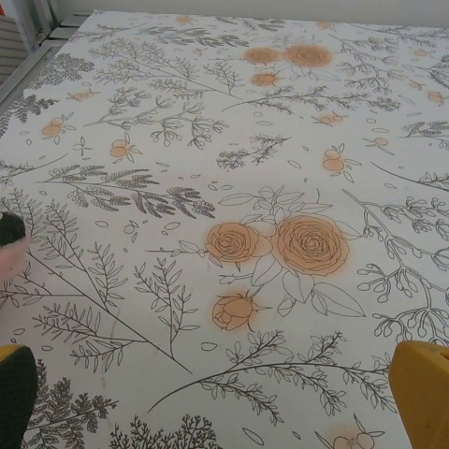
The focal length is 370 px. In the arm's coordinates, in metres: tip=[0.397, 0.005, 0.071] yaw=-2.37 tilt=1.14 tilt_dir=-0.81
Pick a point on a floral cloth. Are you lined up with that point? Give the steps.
Floral cloth: at (260, 203)
Going straight down, the gripper lands at: (212, 421)
Offset right in the picture ≈ 0.030 m
Offset up in the picture ≈ 0.114 m
Picture right, in the arm's axes = (cos(yaw), sin(yaw)) = (cos(-2.37), sin(-2.37)) = (-0.717, -0.697)
Picture up, in the arm's axes = (-sin(yaw), cos(yaw)) = (0.697, -0.717)
Move = offset right × picture right + offset up × picture up = 0.030 × (-0.717, -0.697) + 0.114 × (0.697, -0.717) = (0.058, -0.103) m
Goal = tip + move = (0.397, 0.005) + (0.058, -0.103) = (0.455, -0.098) m
Length of the move = √(0.058² + (-0.103)²) = 0.118 m
Lined up (within 0.02 m)? 0.118 ≥ 0.02, so no
